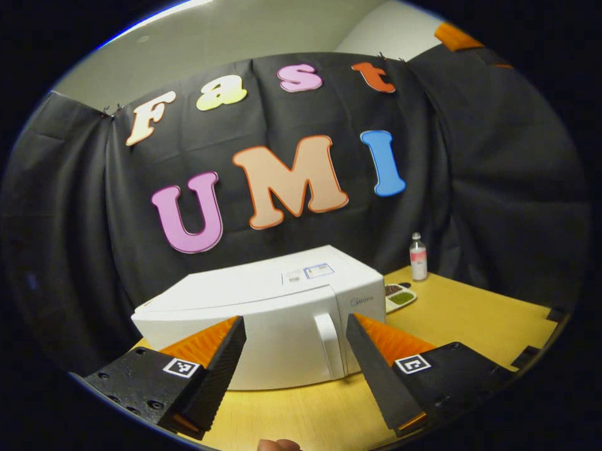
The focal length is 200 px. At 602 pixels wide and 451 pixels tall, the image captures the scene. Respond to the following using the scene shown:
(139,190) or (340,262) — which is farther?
(139,190)

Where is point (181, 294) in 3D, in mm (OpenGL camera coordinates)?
(-205, -136, -283)

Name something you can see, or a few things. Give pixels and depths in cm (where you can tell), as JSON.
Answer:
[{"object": "small bottle", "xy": [419, 257], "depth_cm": 53.4}, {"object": "yellow table", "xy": [456, 314]}, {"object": "food tray", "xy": [399, 295], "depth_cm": 50.7}, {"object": "white microwave oven", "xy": [262, 314], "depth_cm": 20.0}]

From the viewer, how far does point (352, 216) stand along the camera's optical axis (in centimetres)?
65.3

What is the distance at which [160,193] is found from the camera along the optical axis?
0.600m

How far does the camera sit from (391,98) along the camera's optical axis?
0.664 meters

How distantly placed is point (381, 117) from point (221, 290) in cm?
85.2

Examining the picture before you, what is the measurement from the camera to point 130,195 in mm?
582

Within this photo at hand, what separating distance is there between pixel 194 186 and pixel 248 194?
0.649 ft

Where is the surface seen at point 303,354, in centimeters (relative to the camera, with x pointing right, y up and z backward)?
(0.6, -19.1, -21.1)

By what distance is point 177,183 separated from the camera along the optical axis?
24.02 inches

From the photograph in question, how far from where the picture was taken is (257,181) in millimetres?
619

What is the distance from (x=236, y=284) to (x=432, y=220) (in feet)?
2.525

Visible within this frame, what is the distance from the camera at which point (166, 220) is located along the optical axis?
23.84 inches

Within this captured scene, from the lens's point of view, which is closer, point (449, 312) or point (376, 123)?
point (449, 312)

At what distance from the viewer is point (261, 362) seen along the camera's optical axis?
207 millimetres

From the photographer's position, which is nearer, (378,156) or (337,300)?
(337,300)

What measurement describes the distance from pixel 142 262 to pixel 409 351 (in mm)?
846
